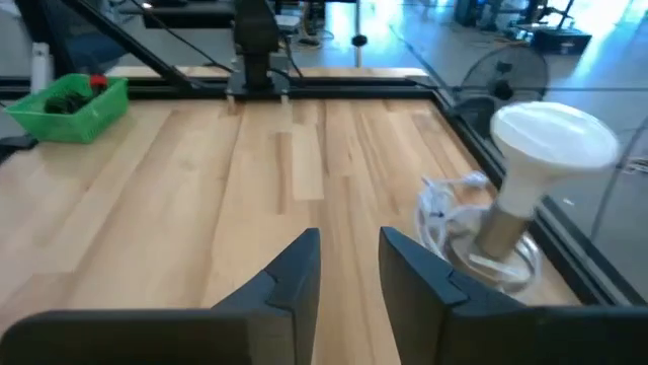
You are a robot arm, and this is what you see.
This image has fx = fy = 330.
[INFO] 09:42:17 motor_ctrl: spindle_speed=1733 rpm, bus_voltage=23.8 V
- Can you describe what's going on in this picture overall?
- A gripper with two dark jaws reaches over a light wooden tabletop edged with a black frame. A green basket sits toward the far left, and a white funnel-shaped object stands on the right near some white cable. Behind the table there is a shiny floor with various equipment on it.
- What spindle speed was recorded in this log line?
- The recorded spindle speed was 1733 rpm.
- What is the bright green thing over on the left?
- It is a small green plastic basket with a few items in it.
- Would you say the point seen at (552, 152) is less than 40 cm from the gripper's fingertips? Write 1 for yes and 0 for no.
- 1
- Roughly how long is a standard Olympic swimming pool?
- An Olympic swimming pool is 50 metres long.
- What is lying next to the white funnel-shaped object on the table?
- A bundle of white cable is lying next to it.
